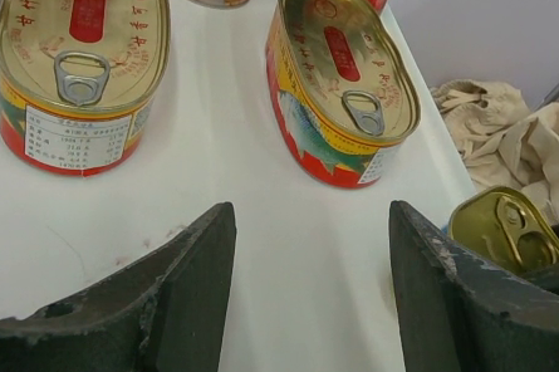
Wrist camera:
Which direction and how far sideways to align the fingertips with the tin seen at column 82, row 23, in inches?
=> 4.1 inches to the left
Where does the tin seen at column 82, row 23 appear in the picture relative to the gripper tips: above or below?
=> above
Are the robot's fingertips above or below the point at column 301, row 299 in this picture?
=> above
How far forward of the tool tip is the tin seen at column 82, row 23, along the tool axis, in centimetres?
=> 10.5 centimetres
